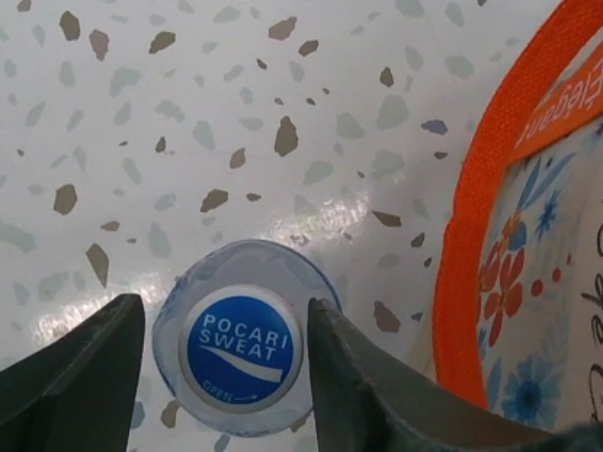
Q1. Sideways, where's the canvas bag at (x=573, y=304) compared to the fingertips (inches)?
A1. 4.4 inches right

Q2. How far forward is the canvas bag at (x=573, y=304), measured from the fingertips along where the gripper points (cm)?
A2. about 1.8 centimeters

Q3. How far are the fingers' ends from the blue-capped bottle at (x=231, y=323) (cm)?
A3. about 2.8 centimeters

